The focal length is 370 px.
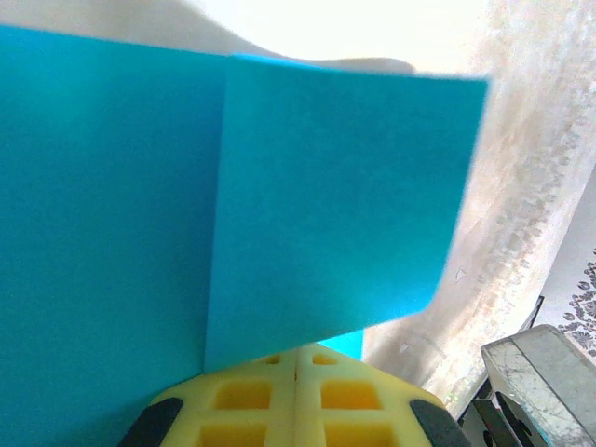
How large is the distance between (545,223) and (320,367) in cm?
35.0

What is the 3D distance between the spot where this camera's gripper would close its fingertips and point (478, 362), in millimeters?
314

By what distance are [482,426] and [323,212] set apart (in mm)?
136

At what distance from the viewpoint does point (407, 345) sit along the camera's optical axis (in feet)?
0.538

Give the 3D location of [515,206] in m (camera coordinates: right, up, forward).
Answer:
(0.137, 0.012, 0.223)

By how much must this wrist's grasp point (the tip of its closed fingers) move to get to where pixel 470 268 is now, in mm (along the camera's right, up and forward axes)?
(95, 12, 102)

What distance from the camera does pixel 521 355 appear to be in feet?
0.360

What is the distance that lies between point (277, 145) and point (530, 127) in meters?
0.171

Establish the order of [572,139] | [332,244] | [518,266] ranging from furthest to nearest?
[518,266]
[572,139]
[332,244]

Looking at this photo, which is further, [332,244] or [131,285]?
[332,244]

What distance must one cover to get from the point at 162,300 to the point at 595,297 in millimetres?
699

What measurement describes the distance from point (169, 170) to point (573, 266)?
2.253 ft

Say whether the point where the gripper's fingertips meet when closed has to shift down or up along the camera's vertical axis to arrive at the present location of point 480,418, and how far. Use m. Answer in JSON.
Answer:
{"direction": "down", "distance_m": 0.049}

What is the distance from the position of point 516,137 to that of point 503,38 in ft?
0.213

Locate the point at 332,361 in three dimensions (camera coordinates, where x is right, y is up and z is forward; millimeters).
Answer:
(9, -29, 80)

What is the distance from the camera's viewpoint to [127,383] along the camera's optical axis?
65mm

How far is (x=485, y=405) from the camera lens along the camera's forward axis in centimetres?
16.1

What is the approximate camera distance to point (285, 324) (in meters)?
0.089

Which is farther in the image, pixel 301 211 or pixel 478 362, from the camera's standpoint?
pixel 478 362

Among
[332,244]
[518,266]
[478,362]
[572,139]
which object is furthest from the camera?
[478,362]

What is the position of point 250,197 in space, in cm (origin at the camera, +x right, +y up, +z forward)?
(-0.8, 0.6, 7.2)

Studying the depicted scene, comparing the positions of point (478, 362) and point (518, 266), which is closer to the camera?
point (518, 266)

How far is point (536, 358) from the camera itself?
0.107 metres

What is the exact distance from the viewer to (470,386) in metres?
0.358

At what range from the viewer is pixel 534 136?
0.197 m

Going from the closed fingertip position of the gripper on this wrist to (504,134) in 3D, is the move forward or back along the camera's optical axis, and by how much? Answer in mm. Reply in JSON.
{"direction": "forward", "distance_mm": 65}

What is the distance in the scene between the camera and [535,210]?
27.9 cm
